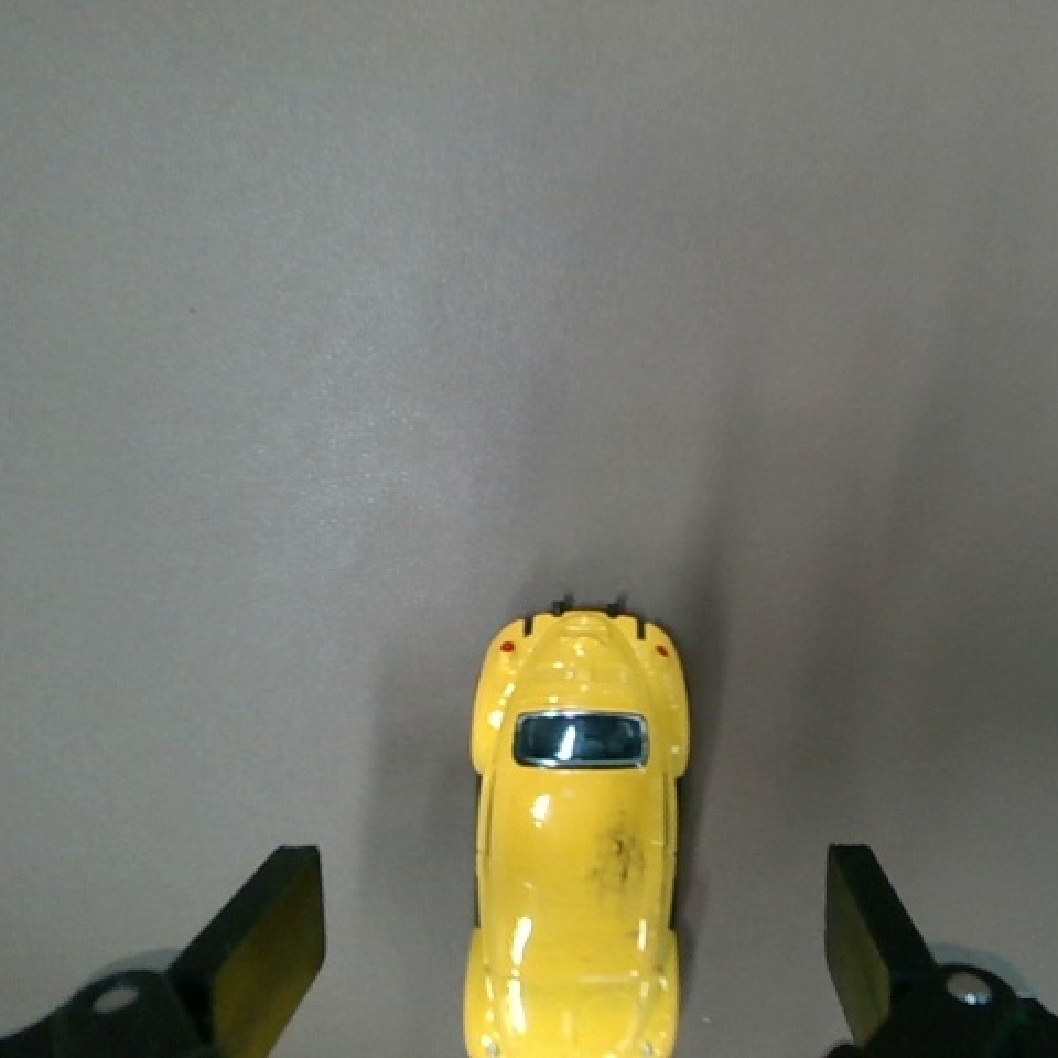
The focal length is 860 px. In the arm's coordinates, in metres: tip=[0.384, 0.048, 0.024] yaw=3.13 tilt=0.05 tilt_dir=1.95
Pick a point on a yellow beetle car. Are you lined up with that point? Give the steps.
Yellow beetle car: at (574, 871)
Going straight down, the gripper lands at: (577, 861)
Offset right in the image ≈ 0.000 m
Offset up in the image ≈ 0.002 m
Image right, in the arm's axes = (cos(yaw), sin(yaw)) = (cos(3.13), sin(3.13)) = (-1.000, 0.012)
Image up, in the arm's axes = (-sin(yaw), cos(yaw)) = (-0.012, -1.000)
Move = offset right × image right + offset up × image up = 0.000 × (-1.000, 0.012) + 0.002 × (-0.012, -1.000) = (0.000, -0.002) m
Target = tip + move = (0.384, 0.048) + (0.000, -0.002) = (0.384, 0.046) m
Length of the move = √(0.000² + (-0.002)²) = 0.002 m
Lined up (within 0.02 m)? 0.002 < 0.02, so yes
